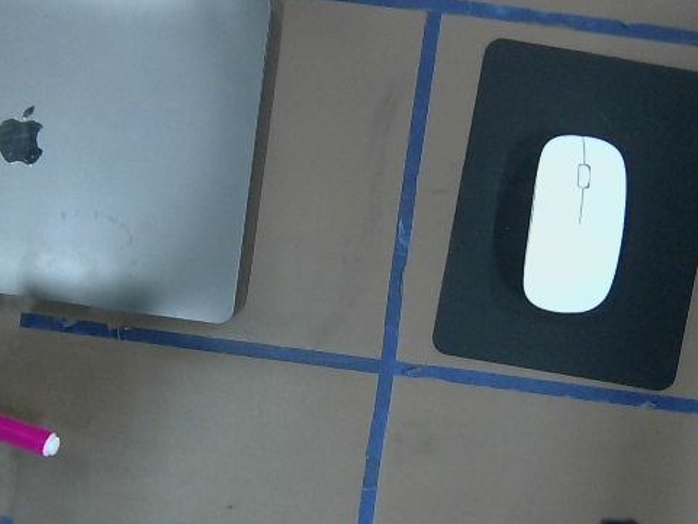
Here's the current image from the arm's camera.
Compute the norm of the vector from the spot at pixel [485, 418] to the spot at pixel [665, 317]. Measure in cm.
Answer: About 13.8 cm.
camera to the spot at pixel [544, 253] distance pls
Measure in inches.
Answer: 17.0 in, roughly.
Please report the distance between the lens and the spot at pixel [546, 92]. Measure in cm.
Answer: It's about 45.1 cm away.
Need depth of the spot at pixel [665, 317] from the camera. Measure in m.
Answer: Somewhere near 0.455 m.
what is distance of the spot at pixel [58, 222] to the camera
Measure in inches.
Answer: I'd say 17.5 in.
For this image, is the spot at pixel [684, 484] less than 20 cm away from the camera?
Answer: Nope.
